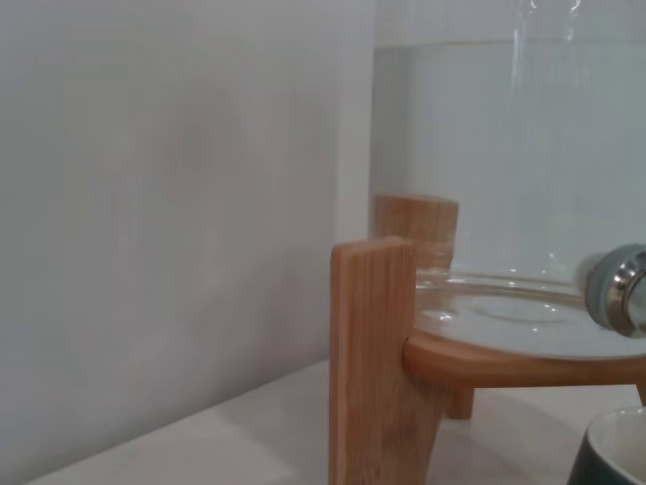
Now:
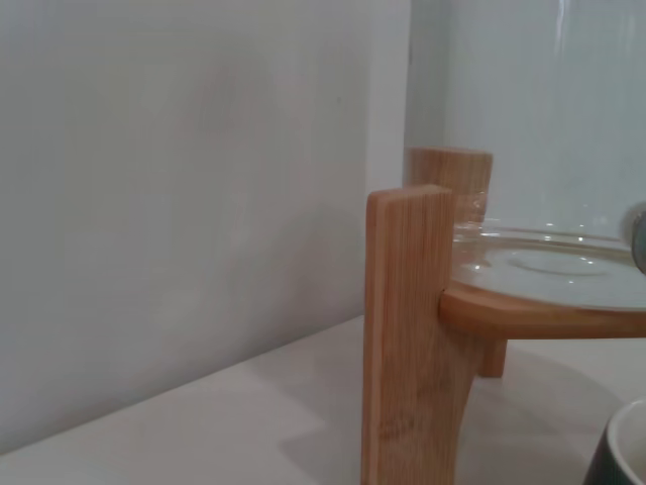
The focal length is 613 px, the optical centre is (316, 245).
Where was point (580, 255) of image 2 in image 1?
[544, 301]
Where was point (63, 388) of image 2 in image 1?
[25, 438]
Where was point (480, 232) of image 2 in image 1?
[447, 279]
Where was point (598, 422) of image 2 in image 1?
[564, 465]
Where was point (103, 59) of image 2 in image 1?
[72, 108]
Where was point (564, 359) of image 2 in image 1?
[532, 399]
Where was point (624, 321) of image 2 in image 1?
[582, 370]
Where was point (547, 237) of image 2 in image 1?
[511, 284]
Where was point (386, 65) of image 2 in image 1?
[354, 110]
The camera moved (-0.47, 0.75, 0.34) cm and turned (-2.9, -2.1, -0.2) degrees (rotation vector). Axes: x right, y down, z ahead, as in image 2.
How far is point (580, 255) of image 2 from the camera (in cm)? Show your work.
Same point in image 1: (544, 301)
Lens distortion: small
Corrected for the turn = (544, 301) rotated by (2.9, 2.1, 0.2) degrees = (569, 271)
Parallax in y = 271 - 255 = 16 px
Pixels from centre = 271 - 245 = 26 px
Depth = (focal length * move down - pixels from centre * move ahead) / parallax = (613 * 0.75 - 26 * 0.34) / 16 = (459.75 - 8.84) / 16 = 450.91 / 16 = 28.2 cm
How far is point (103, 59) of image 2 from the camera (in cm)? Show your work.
Same point in image 1: (72, 108)
Lens distortion: small
Corrected for the turn = (72, 108) rotated by (2.9, 2.1, 0.2) degrees = (95, 76)
Parallax in y = 76 - 59 = 17 px
Pixels from centre = 76 - 245 = -169 px
Depth = (focal length * move down - pixels from centre * move ahead) / parallax = (613 * 0.75 - (-169) * 0.34) / 17 = (459.75 - (-57.46)) / 17 = 517.21 / 17 = 30.4 cm
